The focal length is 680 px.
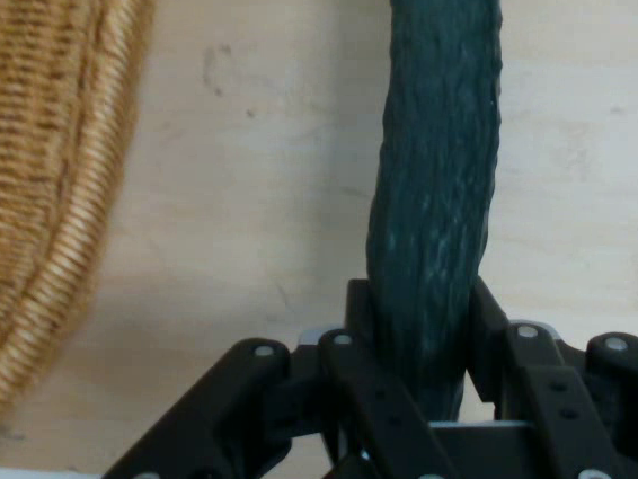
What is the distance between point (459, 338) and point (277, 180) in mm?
123

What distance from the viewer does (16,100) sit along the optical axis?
0.896 feet

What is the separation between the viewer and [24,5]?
10.92 inches

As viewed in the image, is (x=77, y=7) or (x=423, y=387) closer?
(x=423, y=387)

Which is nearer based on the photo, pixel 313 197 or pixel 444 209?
pixel 444 209

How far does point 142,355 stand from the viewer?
259 millimetres

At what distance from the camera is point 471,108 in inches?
6.70

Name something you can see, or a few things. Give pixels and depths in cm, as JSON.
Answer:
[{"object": "cucumber", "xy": [437, 185], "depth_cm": 17.0}, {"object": "board", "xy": [248, 195], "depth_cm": 27.4}]

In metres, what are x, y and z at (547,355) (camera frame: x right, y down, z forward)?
(0.046, 0.024, 0.140)

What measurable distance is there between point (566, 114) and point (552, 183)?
0.099 ft

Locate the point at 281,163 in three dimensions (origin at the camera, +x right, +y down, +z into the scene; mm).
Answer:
(-15, -31, 277)

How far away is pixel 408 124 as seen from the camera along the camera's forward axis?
0.17 meters

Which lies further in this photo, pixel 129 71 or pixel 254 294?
pixel 254 294

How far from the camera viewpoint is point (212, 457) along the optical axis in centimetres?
10.9

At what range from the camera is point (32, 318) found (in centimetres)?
18.3

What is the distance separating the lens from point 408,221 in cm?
17.2

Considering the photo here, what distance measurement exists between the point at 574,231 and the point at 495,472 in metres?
0.18

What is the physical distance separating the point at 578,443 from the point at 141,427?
186 mm
